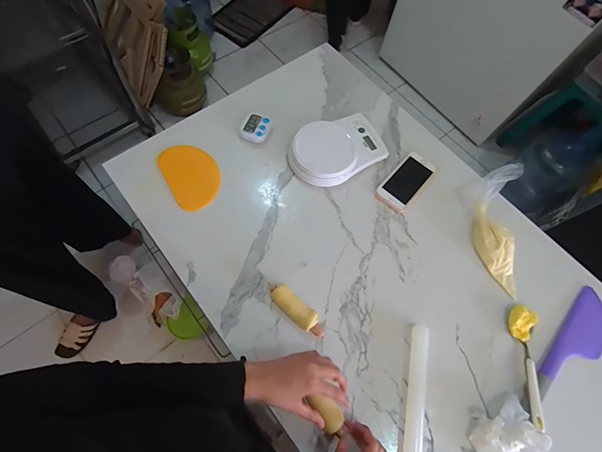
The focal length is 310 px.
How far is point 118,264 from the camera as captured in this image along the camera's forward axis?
1118mm

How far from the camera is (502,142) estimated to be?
172.9cm

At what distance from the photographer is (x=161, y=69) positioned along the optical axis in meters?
1.443

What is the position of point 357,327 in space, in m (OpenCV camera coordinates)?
(0.095, 0.172, 0.533)

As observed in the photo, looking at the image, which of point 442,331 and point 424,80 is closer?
point 442,331

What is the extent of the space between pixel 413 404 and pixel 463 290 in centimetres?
21.7

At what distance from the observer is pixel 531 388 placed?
0.488 meters

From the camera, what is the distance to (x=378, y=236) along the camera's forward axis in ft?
1.974

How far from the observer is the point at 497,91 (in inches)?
60.46

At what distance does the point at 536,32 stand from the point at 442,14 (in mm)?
427

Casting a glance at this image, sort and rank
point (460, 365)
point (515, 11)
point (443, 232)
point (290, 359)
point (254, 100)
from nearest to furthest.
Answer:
point (290, 359) < point (460, 365) < point (443, 232) < point (254, 100) < point (515, 11)

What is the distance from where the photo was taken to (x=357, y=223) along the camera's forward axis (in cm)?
60.8

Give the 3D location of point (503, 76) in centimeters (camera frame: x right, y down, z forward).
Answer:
(94.0, -69.0, 147.6)

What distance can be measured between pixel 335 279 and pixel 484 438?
1.037ft

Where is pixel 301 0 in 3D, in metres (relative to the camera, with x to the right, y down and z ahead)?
(-0.002, -1.525, 2.146)

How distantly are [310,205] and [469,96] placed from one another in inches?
58.24

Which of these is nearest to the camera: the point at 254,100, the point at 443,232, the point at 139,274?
the point at 443,232

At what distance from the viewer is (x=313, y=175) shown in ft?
2.009

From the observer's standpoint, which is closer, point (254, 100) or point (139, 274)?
point (254, 100)

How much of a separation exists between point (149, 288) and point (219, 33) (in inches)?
68.78

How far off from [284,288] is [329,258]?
108 mm

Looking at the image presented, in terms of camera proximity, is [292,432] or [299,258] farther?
[299,258]

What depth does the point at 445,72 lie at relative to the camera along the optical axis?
1.677 meters
